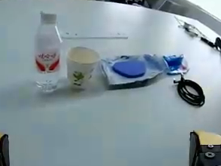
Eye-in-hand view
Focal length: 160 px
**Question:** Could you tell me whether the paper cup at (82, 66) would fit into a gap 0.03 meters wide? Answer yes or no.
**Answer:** no

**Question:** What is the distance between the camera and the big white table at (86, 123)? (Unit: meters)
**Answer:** 0.298 meters

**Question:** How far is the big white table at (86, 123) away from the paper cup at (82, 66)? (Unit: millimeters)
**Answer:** 116 millimeters

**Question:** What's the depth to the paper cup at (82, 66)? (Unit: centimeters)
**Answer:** 33.3 centimeters

